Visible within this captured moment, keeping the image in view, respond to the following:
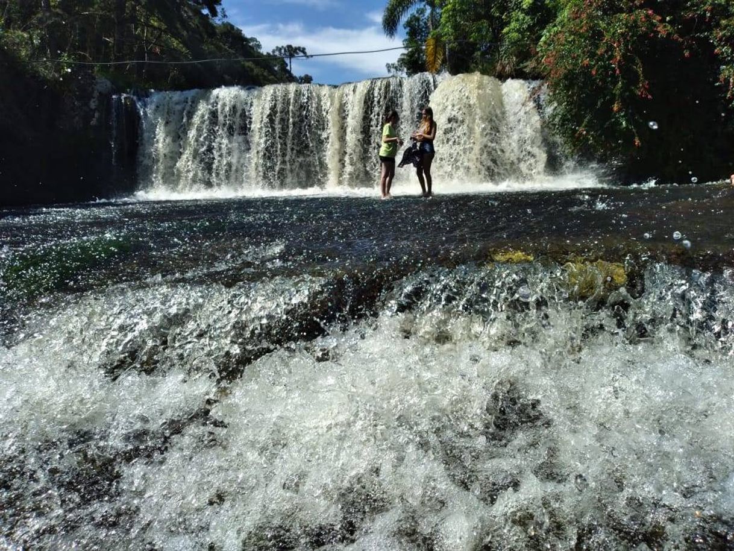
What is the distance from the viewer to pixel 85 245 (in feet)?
16.7

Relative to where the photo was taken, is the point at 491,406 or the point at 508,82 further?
the point at 508,82

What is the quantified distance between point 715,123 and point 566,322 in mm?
9553

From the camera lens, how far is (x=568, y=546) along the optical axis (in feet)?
6.35

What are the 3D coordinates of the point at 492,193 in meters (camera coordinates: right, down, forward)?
(2.28, -1.50, 8.94)

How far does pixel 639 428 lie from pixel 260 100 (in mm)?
14160

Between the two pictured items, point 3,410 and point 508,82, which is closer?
point 3,410

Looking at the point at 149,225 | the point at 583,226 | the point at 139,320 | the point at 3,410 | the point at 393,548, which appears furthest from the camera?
the point at 149,225

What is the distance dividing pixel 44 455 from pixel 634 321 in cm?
360

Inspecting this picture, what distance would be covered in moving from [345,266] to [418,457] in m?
1.79

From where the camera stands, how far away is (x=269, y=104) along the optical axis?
1441 centimetres

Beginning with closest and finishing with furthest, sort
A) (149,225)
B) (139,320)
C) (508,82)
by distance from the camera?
(139,320) → (149,225) → (508,82)

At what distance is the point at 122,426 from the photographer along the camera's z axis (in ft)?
8.89

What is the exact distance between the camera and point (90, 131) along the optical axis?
1548 centimetres

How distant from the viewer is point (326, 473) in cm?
236

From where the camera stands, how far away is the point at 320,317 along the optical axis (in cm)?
344

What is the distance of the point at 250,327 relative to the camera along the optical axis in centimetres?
337

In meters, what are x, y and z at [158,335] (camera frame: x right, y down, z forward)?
(-1.41, 0.41, 3.31)

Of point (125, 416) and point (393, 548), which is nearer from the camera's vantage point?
point (393, 548)

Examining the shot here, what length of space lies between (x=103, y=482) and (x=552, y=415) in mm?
2313

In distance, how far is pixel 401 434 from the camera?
259 centimetres

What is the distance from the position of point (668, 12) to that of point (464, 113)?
4.45 meters

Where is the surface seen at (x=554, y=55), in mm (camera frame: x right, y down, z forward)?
(3803, -4462, 9914)
